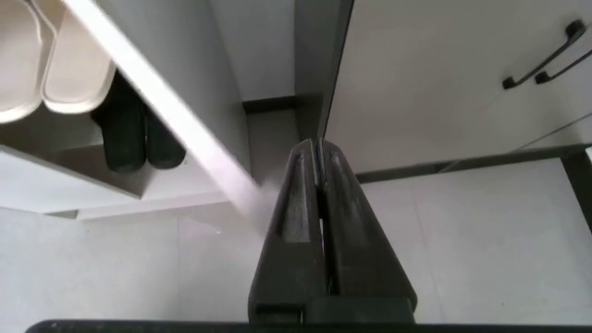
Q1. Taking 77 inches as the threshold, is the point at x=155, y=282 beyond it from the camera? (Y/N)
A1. N.

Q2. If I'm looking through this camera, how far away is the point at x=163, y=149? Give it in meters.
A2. Approx. 0.596 meters.

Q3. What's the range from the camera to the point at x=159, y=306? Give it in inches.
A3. Approx. 33.1 inches.

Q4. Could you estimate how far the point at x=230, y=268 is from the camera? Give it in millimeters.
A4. Approx. 868 millimeters.

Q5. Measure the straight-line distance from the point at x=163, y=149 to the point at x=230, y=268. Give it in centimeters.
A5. Approx. 43.4 centimeters.

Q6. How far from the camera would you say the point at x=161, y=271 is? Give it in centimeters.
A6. Approx. 86.7 centimeters.

